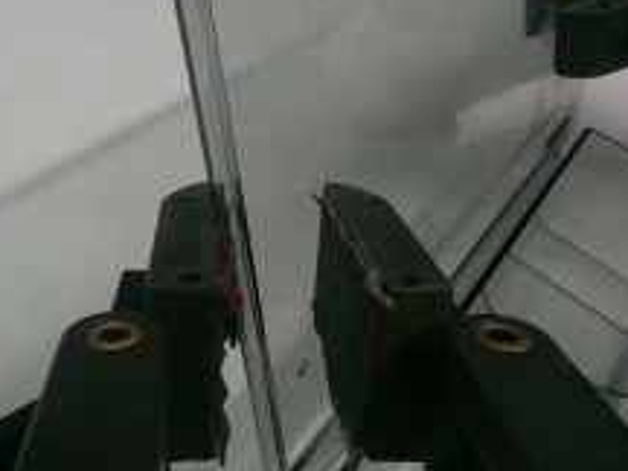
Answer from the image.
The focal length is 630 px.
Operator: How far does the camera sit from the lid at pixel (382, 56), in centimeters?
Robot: 12.9 centimeters
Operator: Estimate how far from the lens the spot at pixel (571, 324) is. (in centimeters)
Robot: 23.3 centimeters
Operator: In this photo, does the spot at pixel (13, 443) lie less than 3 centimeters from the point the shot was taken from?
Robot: no
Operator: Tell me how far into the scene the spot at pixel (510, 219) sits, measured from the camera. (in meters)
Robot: 0.191 meters
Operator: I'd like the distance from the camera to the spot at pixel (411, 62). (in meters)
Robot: 0.147 meters
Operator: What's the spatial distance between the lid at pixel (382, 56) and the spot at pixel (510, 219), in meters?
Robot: 0.081 meters
